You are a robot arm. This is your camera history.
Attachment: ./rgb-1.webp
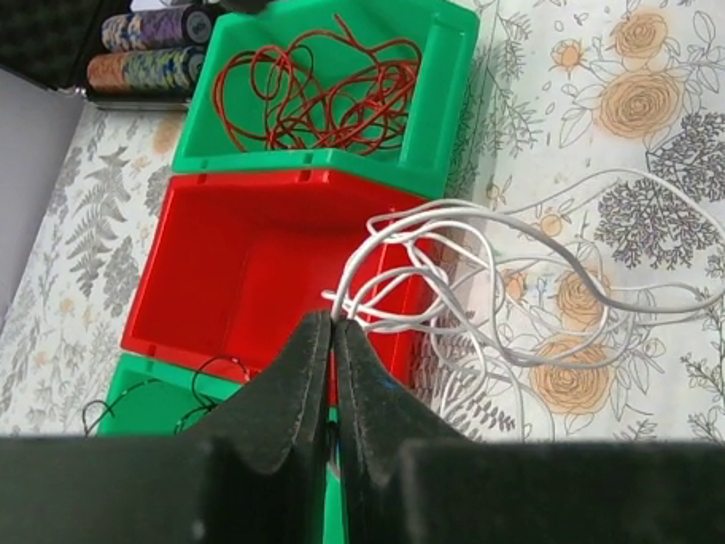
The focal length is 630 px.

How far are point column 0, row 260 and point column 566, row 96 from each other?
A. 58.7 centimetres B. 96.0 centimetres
A
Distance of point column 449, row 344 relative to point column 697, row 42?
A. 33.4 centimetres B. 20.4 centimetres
B
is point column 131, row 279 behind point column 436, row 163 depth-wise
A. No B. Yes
B
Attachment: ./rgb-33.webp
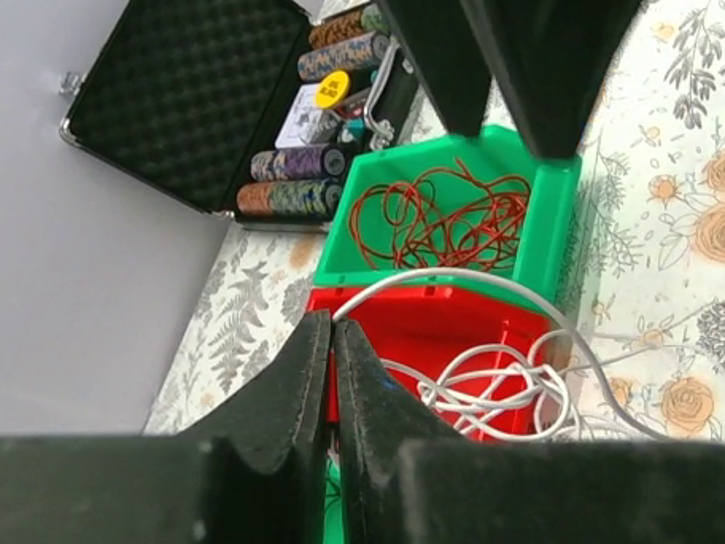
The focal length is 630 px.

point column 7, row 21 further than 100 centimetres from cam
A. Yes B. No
B
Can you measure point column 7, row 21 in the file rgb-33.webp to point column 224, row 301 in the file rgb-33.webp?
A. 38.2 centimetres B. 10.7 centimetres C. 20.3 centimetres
A
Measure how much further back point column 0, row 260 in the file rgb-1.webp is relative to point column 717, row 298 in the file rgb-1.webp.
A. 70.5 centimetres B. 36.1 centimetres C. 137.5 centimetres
B
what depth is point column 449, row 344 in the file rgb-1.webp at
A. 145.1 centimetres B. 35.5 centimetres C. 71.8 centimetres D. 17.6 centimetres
B
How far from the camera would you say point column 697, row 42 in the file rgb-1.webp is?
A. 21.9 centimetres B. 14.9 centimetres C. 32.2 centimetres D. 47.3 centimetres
C
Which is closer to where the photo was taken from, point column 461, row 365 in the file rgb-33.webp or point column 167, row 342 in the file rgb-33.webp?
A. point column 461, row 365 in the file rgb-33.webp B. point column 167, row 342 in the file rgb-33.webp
A
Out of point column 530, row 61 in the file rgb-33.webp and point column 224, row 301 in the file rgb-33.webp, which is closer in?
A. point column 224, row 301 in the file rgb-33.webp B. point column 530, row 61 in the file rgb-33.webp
B
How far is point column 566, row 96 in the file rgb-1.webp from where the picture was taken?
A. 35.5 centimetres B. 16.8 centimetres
A
